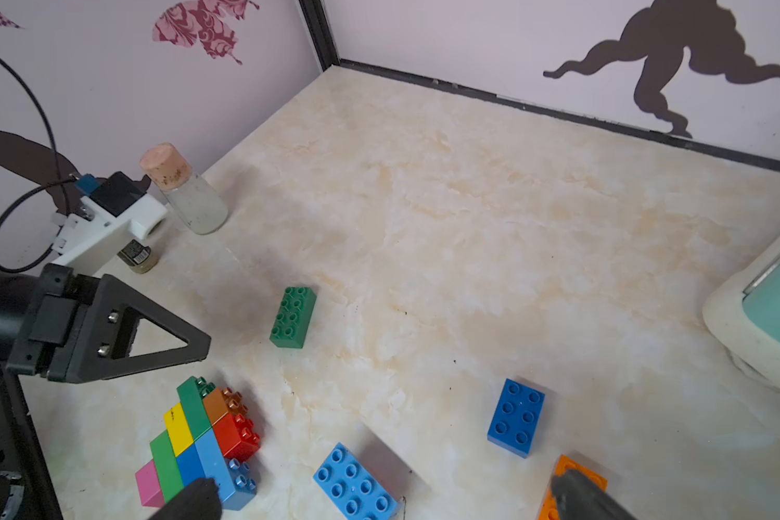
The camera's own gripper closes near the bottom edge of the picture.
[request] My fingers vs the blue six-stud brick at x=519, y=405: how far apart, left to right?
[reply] The side-to-side move that centers the gripper on the blue six-stud brick at x=519, y=405 is 10.8 cm to the right.
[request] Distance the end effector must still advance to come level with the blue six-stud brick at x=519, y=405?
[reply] Looking down the gripper's axis, the fingertips are behind the blue six-stud brick at x=519, y=405 by 16.4 cm.
